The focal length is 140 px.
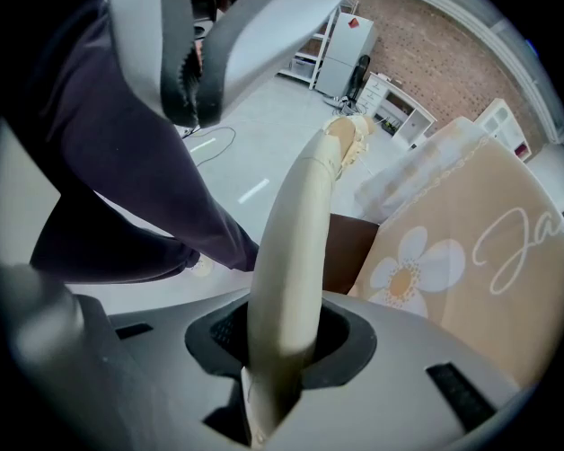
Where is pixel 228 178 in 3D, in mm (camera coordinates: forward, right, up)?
(854, -365, 320)

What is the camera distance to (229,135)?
1.014m

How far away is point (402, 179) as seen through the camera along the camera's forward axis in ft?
0.874

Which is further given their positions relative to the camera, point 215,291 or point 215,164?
point 215,164

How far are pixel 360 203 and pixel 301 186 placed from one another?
0.463 meters

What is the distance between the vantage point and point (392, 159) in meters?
1.382

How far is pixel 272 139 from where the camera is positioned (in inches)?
42.17

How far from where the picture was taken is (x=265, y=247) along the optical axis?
0.240ft

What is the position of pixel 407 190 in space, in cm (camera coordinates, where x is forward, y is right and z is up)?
(25.4, 30.9, 8.6)

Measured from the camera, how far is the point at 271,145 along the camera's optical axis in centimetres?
104.1

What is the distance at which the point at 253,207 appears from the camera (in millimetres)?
809

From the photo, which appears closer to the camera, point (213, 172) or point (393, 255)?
point (393, 255)

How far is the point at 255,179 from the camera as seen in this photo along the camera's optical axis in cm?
88.6

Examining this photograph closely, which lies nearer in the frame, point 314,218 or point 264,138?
point 314,218

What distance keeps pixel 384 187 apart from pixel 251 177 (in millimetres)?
785

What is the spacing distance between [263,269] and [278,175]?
94.3cm

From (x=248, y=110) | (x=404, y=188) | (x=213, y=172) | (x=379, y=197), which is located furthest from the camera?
(x=248, y=110)

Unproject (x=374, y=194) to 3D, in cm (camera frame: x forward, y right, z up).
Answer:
(37.3, 29.3, 9.8)

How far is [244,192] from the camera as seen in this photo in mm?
835

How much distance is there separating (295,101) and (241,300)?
90.17 inches

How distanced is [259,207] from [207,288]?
0.541 m

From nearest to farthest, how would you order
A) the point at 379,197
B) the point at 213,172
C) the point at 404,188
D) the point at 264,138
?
the point at 404,188
the point at 379,197
the point at 213,172
the point at 264,138

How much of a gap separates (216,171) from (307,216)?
99.6cm
